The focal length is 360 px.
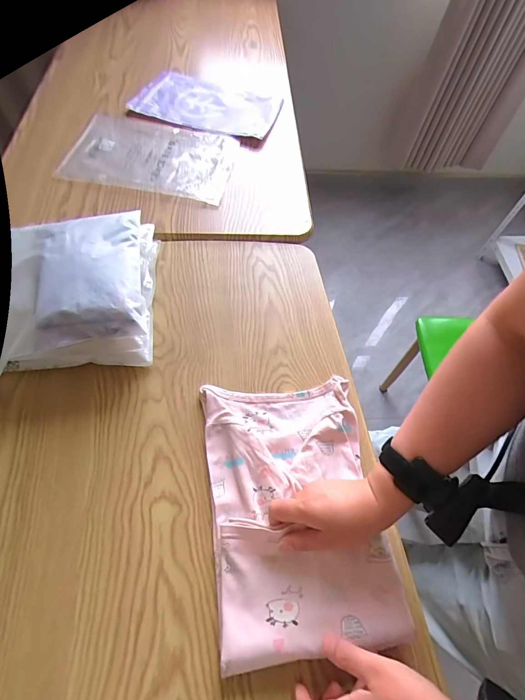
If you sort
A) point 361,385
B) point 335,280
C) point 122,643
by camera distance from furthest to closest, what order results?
1. point 335,280
2. point 361,385
3. point 122,643

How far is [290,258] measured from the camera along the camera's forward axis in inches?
24.62

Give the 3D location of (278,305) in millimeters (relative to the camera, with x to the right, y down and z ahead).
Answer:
(25, -70, 565)

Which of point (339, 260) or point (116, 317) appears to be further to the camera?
point (339, 260)

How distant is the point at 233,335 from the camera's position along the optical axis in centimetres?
54.2

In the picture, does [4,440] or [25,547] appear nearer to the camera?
[25,547]

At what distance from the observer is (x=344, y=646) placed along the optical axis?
0.323 metres

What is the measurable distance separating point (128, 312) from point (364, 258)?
1445mm

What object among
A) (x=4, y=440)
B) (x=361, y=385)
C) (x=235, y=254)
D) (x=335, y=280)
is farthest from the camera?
(x=335, y=280)

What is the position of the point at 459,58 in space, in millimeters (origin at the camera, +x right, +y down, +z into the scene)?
(798, -1179, 1454)

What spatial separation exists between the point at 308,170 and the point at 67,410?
1.764 m

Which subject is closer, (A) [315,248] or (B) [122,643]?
(B) [122,643]

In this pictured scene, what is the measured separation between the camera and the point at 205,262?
61.1cm

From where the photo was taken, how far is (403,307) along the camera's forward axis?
61.64 inches

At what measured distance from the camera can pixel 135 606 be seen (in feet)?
1.215

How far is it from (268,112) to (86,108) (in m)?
0.453

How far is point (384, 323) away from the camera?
1.510 m

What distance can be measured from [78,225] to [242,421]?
36.0 cm

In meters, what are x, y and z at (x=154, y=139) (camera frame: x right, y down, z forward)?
(-0.225, -0.440, 0.750)

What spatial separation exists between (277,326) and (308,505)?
0.895 ft

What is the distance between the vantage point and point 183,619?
366 millimetres

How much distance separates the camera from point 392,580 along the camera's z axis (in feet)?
1.204

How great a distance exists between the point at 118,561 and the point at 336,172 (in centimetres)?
195.4
